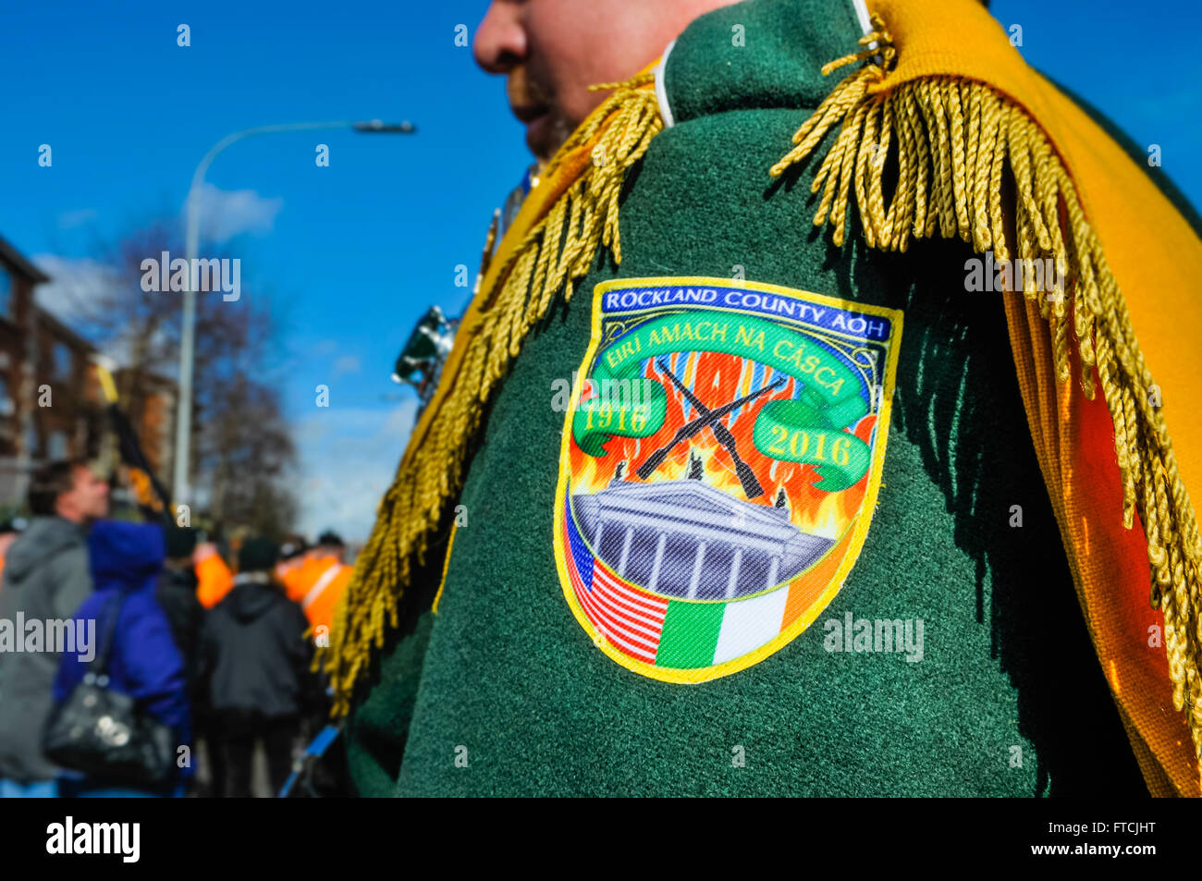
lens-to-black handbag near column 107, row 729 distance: 4.13 m
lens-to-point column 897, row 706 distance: 1.35 m
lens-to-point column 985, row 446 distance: 1.40 m
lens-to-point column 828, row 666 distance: 1.36 m
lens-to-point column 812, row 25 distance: 1.51 m
